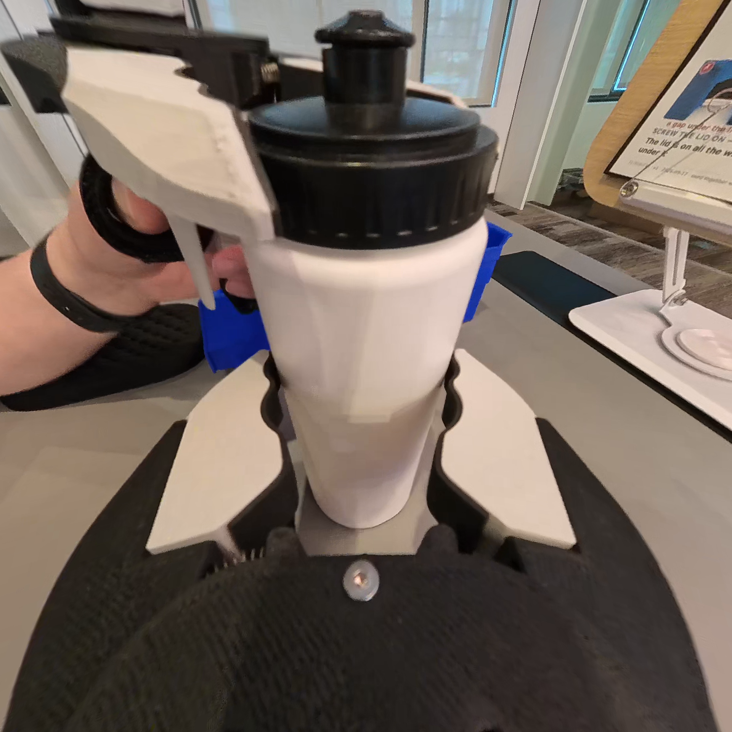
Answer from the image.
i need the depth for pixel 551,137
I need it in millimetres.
about 2797 mm
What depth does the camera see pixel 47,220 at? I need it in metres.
about 1.927 m
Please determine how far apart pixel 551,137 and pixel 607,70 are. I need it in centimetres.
about 94.8 cm
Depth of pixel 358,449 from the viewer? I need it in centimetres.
about 12.0 cm
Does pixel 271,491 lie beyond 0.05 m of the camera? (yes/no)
yes
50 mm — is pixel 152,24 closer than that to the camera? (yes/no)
no
